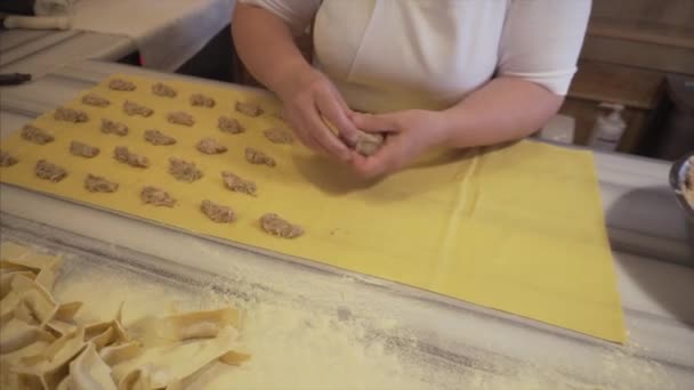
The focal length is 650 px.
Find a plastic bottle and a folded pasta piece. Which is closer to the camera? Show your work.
Plastic bottle: at (607, 128), depth ≈ 131.1 cm
Folded pasta piece: at (186, 326), depth ≈ 50.7 cm
Depths: 50.7 < 131.1
Closer: folded pasta piece
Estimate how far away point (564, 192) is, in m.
0.65
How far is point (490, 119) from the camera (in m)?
0.66
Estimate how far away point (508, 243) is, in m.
0.59
